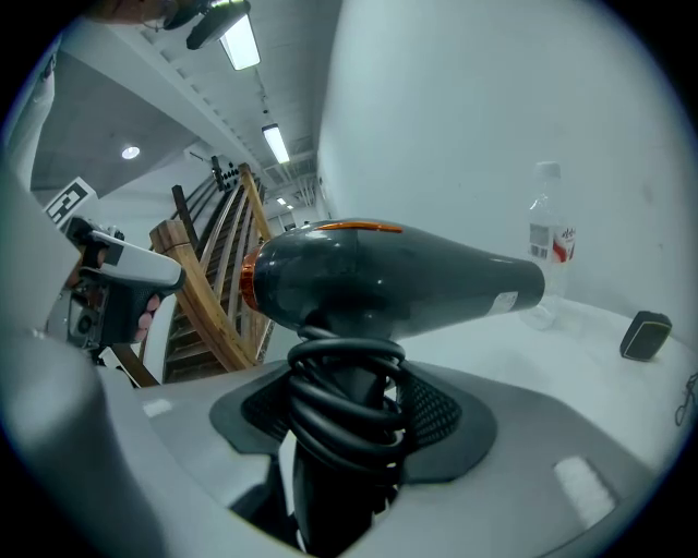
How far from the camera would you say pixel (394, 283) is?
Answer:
I'd estimate 95mm.
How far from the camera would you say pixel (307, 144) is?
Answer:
I'd estimate 2614mm.
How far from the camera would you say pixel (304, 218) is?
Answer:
I'd estimate 4781mm.
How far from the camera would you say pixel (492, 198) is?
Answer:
I'd estimate 327mm.
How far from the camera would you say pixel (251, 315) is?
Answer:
I'd estimate 1548mm.
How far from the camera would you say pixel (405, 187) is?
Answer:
I'd estimate 696mm.
